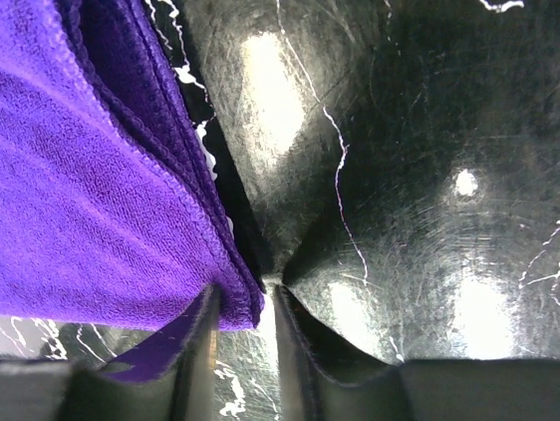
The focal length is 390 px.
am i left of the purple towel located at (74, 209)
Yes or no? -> No
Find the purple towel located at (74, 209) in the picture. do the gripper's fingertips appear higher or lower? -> Lower
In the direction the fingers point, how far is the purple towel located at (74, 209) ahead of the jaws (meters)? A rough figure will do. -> Approx. 0.03 m
